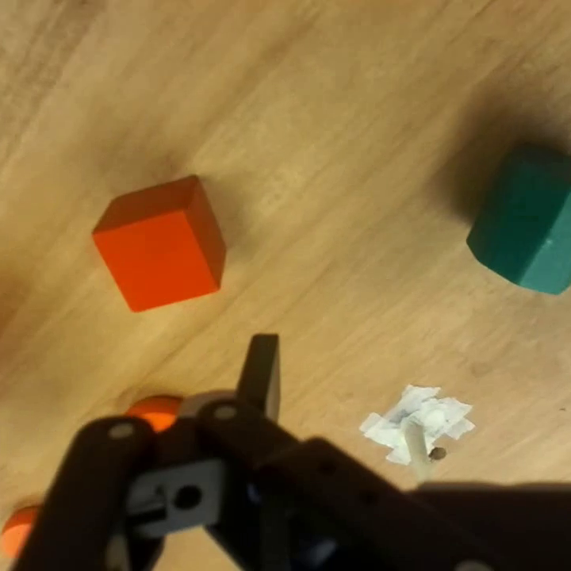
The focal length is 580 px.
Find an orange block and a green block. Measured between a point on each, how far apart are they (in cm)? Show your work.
Orange block: at (159, 240), depth ≈ 18.6 cm
Green block: at (553, 201), depth ≈ 18.0 cm
Offset in the image plane ≈ 12.4 cm
Depth offset = 18.6 - 18.0 = 0.6 cm
Total distance = sqrt(offset in the image plane^2 + depth offset^2) = sqrt(12.4^2 + 0.6^2) = 12.4 cm
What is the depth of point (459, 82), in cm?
19.2
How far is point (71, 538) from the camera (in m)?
0.082
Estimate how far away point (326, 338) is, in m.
0.246
